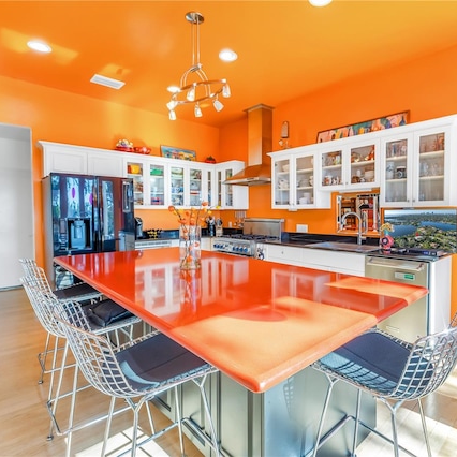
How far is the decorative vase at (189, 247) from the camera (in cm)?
213.7
